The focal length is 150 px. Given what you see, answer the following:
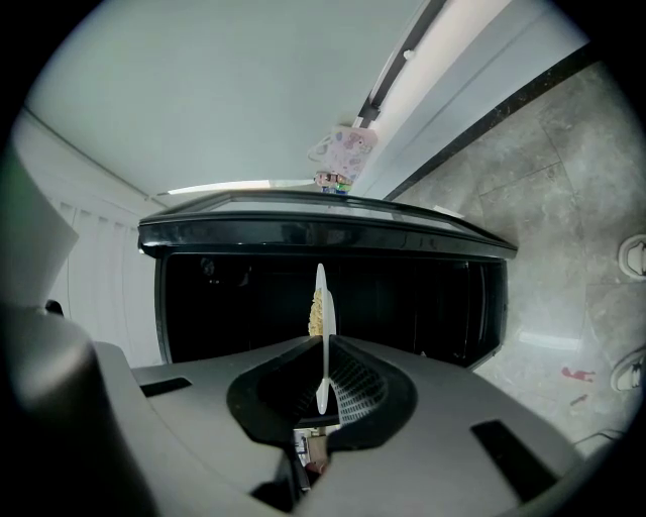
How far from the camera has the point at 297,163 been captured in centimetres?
126.7

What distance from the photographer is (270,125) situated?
839 millimetres

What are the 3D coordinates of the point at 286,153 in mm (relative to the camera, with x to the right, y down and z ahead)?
(-349, -914, 1142)

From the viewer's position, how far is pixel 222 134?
826mm

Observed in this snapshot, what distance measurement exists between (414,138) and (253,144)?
1166 millimetres

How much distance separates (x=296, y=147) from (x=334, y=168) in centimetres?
40.5

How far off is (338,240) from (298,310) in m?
0.363

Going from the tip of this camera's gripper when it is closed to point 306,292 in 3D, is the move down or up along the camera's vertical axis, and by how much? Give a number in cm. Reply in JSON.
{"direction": "down", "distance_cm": 6.3}

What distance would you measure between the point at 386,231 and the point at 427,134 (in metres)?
0.775

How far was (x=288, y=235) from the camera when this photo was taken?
0.211 meters

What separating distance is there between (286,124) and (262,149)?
0.334 metres

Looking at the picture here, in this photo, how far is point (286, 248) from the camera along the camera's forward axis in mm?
221

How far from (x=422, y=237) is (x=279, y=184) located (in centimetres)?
171.9

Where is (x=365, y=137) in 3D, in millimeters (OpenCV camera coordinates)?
(239, -728, 752)

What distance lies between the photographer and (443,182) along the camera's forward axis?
761 millimetres

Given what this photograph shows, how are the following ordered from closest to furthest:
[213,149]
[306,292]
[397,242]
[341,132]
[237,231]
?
1. [237,231]
2. [397,242]
3. [306,292]
4. [341,132]
5. [213,149]

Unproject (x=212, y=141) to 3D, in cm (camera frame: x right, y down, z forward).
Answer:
(-91.8, -94.4, 86.3)

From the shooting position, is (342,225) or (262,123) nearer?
(342,225)

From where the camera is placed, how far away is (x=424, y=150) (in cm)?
66.4

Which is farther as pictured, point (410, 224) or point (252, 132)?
point (252, 132)

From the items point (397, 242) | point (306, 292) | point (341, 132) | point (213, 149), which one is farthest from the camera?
point (213, 149)

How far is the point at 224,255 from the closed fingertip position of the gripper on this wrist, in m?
0.194

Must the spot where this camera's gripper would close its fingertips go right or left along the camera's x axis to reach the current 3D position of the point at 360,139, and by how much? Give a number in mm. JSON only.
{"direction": "right", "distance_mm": 215}

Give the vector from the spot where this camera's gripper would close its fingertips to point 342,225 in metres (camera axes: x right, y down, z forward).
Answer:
(0.031, -0.101, 0.109)

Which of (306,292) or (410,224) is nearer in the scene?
(410,224)

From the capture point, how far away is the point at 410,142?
0.620 metres

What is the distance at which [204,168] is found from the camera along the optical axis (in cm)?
112.8
